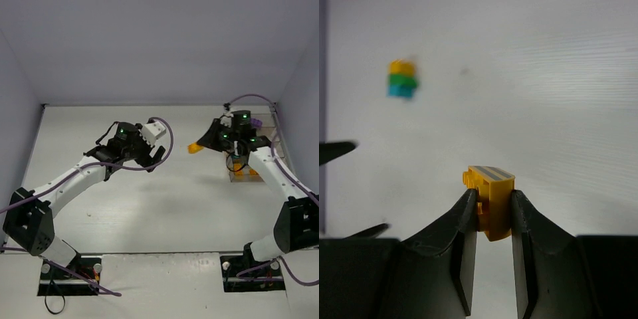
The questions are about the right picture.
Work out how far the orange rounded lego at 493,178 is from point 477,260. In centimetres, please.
31.0 centimetres
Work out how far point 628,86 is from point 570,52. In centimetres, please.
7.9 centimetres
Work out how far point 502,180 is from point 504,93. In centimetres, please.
25.5 centimetres
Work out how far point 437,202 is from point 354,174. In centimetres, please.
32.1 centimetres
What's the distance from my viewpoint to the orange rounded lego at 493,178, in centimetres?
13.6 centimetres
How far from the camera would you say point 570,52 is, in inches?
11.7 inches
